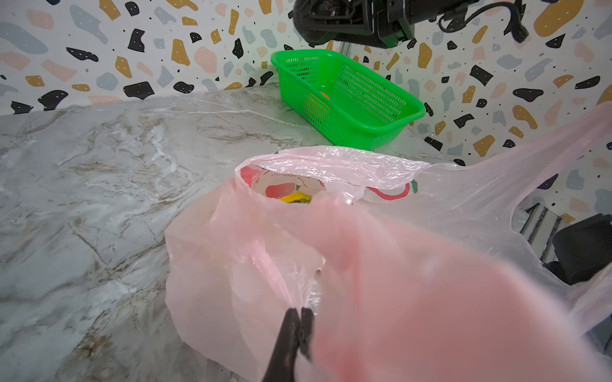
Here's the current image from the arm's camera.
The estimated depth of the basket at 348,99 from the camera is 684 millimetres.
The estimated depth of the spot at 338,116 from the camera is 451 millimetres.
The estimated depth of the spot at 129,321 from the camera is 233 millimetres.
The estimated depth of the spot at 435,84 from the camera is 626 millimetres.
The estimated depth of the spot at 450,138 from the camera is 639 millimetres.
